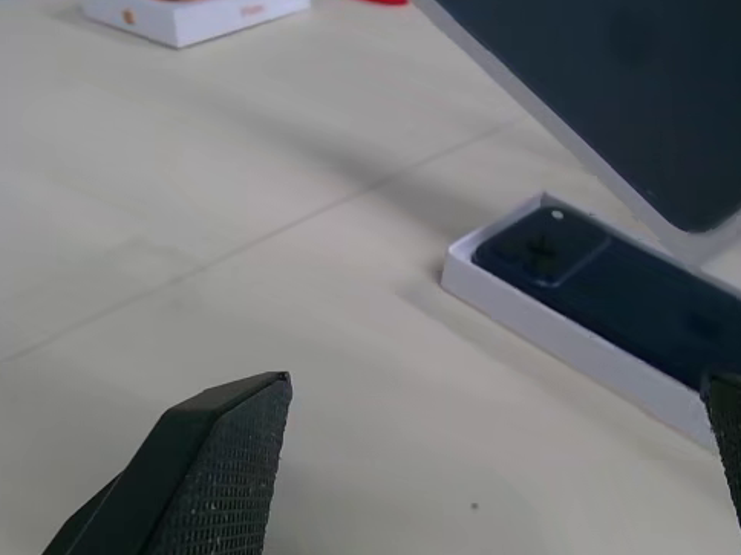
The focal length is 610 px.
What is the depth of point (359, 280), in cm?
27.9
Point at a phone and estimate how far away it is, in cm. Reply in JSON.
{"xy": [600, 272], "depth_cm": 26.8}
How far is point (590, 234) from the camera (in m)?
0.29
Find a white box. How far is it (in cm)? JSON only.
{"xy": [182, 23], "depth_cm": 46.0}
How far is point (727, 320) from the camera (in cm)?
25.6
